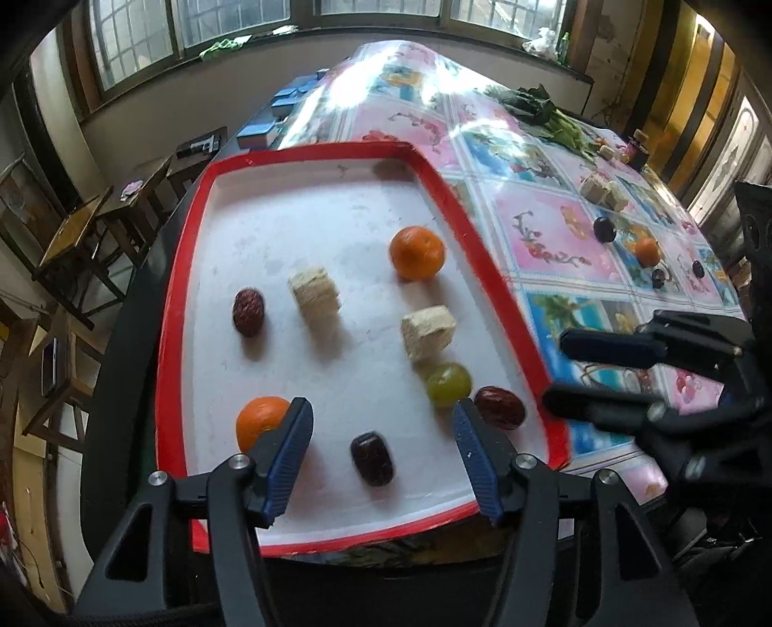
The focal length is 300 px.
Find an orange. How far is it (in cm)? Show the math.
Position in the image: (416, 251)
Endpoints: (389, 253), (444, 253)
Apparent size = 444 - 389 = 55 px
Physical size: about 3.5 cm
Depth = focal length * physical size / apparent size = 300 * 3.5 / 55 = 19.1 cm
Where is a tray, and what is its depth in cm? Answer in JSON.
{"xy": [266, 216], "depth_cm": 22.4}
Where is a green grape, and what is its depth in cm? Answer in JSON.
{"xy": [448, 384], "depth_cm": 14.7}
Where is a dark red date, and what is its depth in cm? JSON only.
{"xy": [371, 456], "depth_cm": 12.9}
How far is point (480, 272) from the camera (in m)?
0.195
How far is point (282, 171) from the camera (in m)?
0.248
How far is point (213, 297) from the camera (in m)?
0.184
